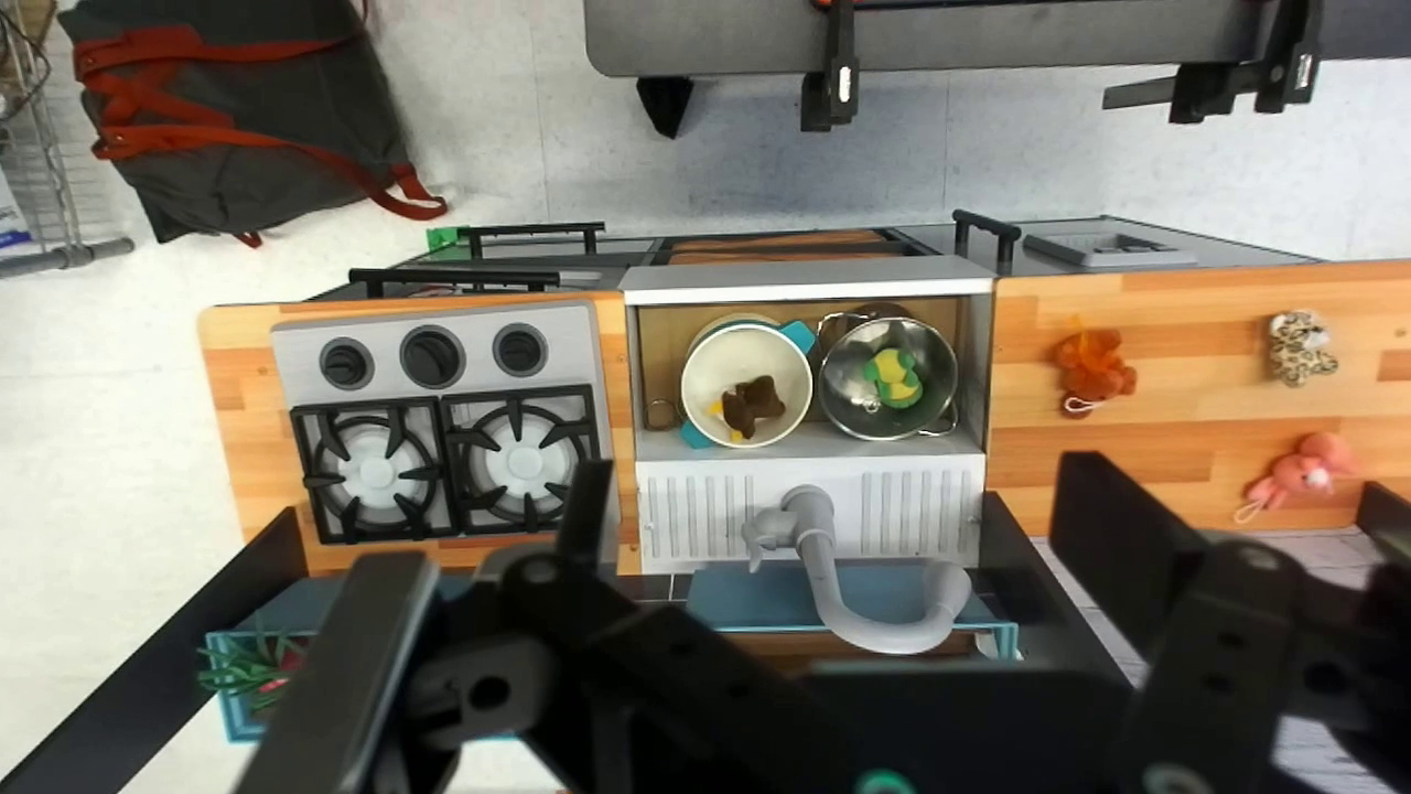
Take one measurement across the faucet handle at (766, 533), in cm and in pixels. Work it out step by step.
Actual size ≈ 5.6 cm
Edge pixels: (747, 549), (793, 512)
Size in the image = √((793 - 747)² + (549 - 512)²) = 59 px
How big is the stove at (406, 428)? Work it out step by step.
Actual size ≈ 29.0 cm
Edge pixels: (296, 437), (606, 412)
Size in the image = √((606 - 296)² + (437 - 412)²) = 311 px
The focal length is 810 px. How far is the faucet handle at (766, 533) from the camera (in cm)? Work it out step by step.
Distance from the camera = focal length · actual size / size in the image = 810 · 5.6 / 59 = 76.9 cm
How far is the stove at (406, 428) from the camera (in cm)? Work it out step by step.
Distance from the camera = focal length · actual size / size in the image = 810 · 29.0 / 311 = 75.5 cm
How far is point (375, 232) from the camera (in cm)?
134.5
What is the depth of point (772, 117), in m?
1.273
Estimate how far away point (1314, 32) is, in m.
0.471
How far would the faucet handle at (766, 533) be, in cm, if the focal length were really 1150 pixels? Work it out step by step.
Distance from the camera = focal length · actual size / size in the image = 1150 · 5.6 / 59 = 109.2 cm
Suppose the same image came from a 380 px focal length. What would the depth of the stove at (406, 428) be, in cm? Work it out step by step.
Distance from the camera = focal length · actual size / size in the image = 380 · 29.0 / 311 = 35.4 cm
